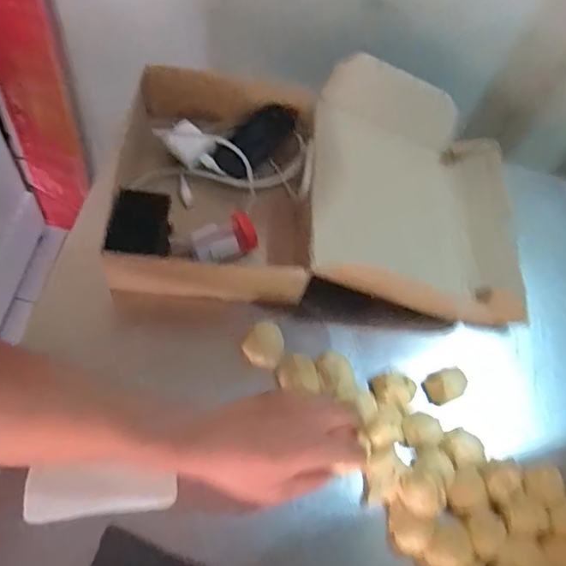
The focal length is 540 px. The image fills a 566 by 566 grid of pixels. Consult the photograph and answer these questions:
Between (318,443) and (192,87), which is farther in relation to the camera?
(192,87)

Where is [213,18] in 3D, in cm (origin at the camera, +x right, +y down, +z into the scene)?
(-16.5, -62.7, 128.0)

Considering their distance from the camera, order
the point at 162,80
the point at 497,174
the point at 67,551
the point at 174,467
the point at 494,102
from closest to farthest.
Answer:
the point at 174,467, the point at 67,551, the point at 162,80, the point at 497,174, the point at 494,102

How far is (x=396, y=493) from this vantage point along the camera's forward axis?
498 millimetres

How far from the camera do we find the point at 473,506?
1.668 feet

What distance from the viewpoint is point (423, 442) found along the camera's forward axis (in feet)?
1.740

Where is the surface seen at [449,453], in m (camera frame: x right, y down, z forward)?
(0.164, 0.168, 0.529)

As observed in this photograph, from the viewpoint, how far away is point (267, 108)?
678 mm

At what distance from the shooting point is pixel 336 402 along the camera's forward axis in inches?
18.24

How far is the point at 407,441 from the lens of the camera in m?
0.535

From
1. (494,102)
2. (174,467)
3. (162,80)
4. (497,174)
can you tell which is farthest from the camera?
(494,102)

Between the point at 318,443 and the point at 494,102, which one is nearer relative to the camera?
the point at 318,443

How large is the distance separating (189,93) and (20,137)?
2.754 feet

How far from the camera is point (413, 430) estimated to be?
21.13 inches

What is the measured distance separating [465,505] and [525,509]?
0.195 feet

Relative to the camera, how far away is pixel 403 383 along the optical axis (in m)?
0.546

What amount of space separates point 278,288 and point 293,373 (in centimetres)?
8.9

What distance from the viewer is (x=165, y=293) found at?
0.563 m

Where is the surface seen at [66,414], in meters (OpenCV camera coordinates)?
(-0.161, 0.098, 0.392)

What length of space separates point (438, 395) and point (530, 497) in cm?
12.5

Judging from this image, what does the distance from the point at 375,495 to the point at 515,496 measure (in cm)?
14.1

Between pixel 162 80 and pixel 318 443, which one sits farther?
pixel 162 80

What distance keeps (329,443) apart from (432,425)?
13.6 cm
